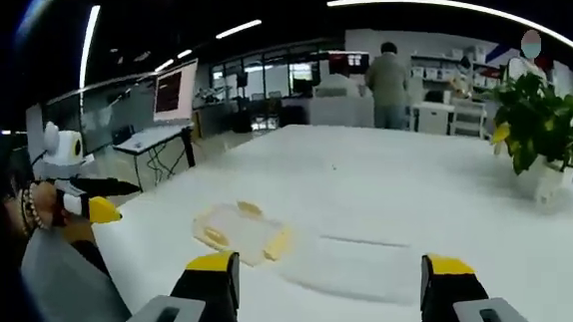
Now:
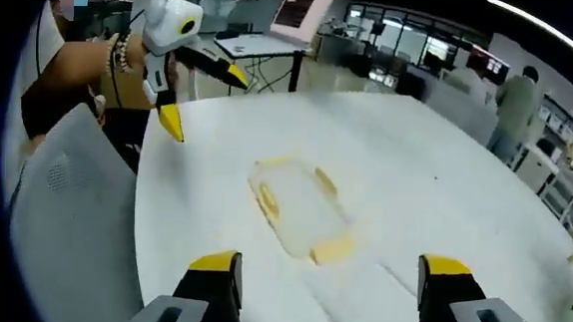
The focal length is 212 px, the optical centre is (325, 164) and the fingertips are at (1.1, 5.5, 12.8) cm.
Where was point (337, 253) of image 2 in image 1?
[284, 244]
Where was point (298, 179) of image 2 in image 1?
[230, 217]
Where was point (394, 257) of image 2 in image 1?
[330, 228]
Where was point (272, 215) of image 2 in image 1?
[223, 246]
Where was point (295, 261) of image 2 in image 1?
[257, 267]
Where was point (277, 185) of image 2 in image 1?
[217, 225]
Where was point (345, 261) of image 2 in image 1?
[294, 248]
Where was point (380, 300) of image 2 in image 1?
[336, 257]
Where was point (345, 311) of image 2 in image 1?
[314, 276]
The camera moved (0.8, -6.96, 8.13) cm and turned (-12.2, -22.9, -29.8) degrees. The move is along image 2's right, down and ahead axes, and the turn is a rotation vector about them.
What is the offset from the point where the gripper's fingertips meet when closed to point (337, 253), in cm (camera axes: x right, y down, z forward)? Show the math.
Match in image 1: (284, 244)
Lens distortion: small
With the camera's turn undone = (284, 244) rotated by (12.2, 22.9, 29.8) degrees = (345, 188)
Parallax in y = 188 − 253 = -65 px
Pixels from centre = 188 − 164 = 24 px
Depth = (focal length × move down − pixels from centre × move ahead) / parallax = (212 × (-6.96) − 24 × 8.13) / (-65) = (-1475.52 − 195.12) / (-65) = -1670.64 / (-65) = 25.7 cm
Right of the camera ≈ 1.6 cm
Down from the camera ≈ 11.6 cm
Offset = (right, down, depth) − fingertips = (1.6, 11.6, 25.7) − (1.1, 5.5, 12.8) = (0.5, 6.1, 12.9) cm
Between the fingers? no
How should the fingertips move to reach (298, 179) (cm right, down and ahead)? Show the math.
Match in image 1: (230, 217)
Lens distortion: small
With the camera's turn undone = (230, 217) rotated by (12.2, 22.9, 29.8) degrees = (317, 142)
Parallax in y = 142 − 179 = -37 px
Pixels from centre = 142 − 164 = -22 px
Depth = (focal length × move down − pixels from centre × move ahead) / parallax = (212 × (-6.96) − (-22) × 8.13) / (-37) = (-1475.52 − (-178.86)) / (-37) = -1296.66 / (-37) = 35.0 cm
Right of the camera = (x − centre x) × depth / focal length = (298 − 325) × 35.0 / 212 = -4.5 cm
Down from the camera = (y − centre y) × depth / focal length = (179 − 164) × 35.0 / 212 = 2.5 cm
Offset = (right, down, depth) − fingertips = (-4.5, 2.5, 35.0) − (1.1, 5.5, 12.8) = (-5.6, -3.0, 22.2) cm
Between the fingers? no
